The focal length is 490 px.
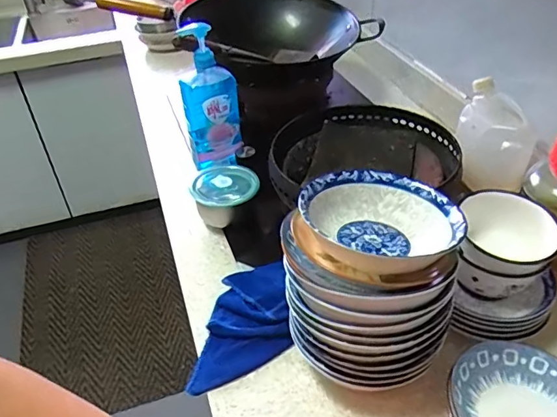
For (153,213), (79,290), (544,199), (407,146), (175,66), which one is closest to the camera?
(544,199)

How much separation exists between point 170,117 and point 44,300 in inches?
31.73

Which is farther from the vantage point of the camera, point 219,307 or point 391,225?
point 219,307

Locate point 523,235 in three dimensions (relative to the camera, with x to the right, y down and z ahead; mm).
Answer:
(317, 36, 644)

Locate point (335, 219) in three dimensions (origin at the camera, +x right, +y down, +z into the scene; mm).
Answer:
(66, 13, 571)

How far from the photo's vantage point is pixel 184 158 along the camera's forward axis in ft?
5.431

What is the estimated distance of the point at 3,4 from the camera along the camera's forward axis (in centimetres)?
172.5

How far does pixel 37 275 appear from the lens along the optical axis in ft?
5.778

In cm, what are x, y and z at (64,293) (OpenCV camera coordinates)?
(-76.5, 30.4, 170.1)

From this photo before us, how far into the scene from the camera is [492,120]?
842mm

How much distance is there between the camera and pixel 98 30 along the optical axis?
1.571 m

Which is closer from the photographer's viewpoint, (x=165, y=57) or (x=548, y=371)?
(x=548, y=371)

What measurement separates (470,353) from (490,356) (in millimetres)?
35

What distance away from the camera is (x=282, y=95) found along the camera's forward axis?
1068 millimetres

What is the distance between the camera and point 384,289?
18.88 inches

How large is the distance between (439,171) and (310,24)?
534mm

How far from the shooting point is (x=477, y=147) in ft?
2.744

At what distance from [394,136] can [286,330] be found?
42.0 centimetres

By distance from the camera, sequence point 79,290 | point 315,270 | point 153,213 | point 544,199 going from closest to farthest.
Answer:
1. point 315,270
2. point 544,199
3. point 79,290
4. point 153,213

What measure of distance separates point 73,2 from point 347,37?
110.4 centimetres

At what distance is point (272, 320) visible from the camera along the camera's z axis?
25.55 inches

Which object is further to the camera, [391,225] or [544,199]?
[544,199]

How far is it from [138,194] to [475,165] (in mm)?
1469
